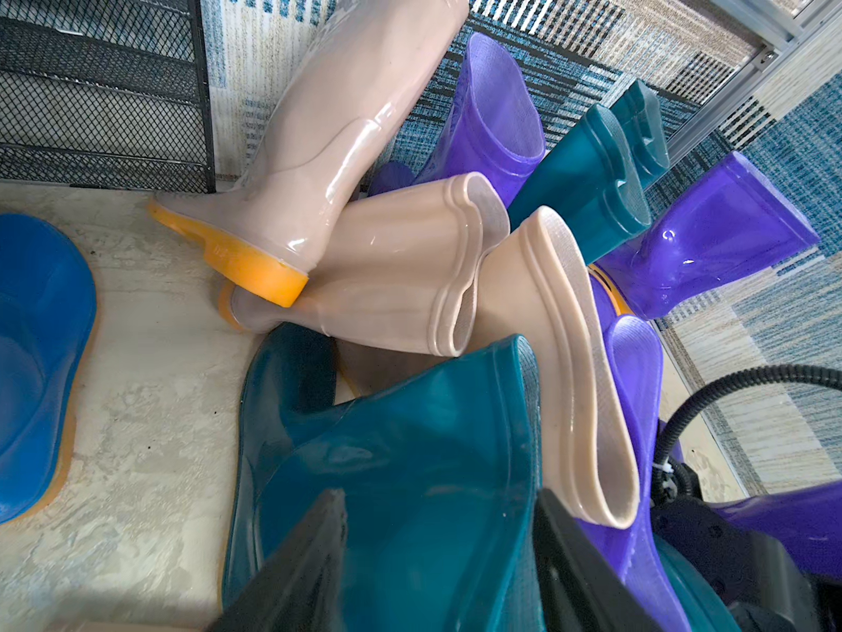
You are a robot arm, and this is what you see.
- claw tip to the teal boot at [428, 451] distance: 120 millimetres.
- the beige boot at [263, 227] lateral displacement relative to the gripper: Left: 131 millimetres.
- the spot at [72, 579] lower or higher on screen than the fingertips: Lower.
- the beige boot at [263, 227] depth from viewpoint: 262 millimetres.
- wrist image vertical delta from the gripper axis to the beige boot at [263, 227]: Up: 19 millimetres.
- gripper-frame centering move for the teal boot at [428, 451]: Left: 8 millimetres, then down: 79 millimetres.
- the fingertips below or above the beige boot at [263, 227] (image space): Below.
